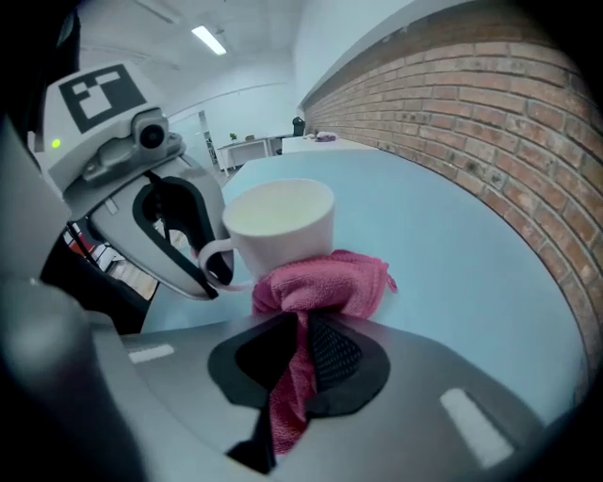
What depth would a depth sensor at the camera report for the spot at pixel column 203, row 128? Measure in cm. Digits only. 279
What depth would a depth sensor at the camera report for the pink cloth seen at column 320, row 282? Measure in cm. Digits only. 9
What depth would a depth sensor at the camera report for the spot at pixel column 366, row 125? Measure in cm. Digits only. 77
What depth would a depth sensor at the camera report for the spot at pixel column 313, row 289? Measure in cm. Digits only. 10
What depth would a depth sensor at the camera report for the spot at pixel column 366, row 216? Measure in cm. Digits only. 23
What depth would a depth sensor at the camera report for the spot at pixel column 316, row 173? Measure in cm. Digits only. 41
